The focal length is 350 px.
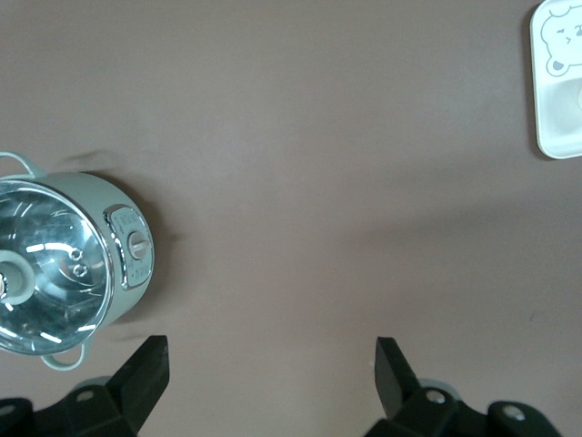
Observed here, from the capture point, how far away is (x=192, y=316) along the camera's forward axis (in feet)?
1.98

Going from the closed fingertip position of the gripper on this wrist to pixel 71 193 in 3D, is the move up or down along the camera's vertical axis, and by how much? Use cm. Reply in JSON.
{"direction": "up", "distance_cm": 10.0}

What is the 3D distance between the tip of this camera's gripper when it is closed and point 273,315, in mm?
439

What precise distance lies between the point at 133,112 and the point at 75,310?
32.0 centimetres

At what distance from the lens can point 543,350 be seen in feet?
1.88

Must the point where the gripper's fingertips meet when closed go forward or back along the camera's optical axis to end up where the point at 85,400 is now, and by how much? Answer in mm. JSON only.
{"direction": "back", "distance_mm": 59}

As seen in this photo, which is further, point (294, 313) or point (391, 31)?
point (294, 313)

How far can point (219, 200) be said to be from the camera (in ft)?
1.85

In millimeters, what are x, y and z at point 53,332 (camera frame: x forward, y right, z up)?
(508, -350, -160)

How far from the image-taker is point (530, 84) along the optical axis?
506 millimetres

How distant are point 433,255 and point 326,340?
0.733ft

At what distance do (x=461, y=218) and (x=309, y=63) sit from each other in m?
0.33

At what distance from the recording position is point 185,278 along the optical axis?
1.942 feet

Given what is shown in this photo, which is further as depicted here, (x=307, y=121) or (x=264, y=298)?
(x=264, y=298)

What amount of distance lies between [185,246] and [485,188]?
48.3cm

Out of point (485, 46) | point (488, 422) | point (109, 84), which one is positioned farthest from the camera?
point (109, 84)

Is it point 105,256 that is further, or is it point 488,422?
point 105,256

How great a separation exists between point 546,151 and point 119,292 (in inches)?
25.34

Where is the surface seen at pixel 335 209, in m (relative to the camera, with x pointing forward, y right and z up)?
(0.556, 0.065, 0.020)

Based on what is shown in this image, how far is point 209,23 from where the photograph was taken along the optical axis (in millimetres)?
521

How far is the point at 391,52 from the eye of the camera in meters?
0.51

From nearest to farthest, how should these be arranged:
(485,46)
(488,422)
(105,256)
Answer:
(488,422)
(105,256)
(485,46)

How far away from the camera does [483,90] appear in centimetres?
51.2

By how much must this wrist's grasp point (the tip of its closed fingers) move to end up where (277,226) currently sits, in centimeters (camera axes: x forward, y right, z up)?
(40.2, -1.5, 5.6)

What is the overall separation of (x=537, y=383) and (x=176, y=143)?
2.329 feet

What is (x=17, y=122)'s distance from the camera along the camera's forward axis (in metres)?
0.57

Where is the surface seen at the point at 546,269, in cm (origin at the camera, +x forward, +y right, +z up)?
(55.0, 39.7, -7.3)
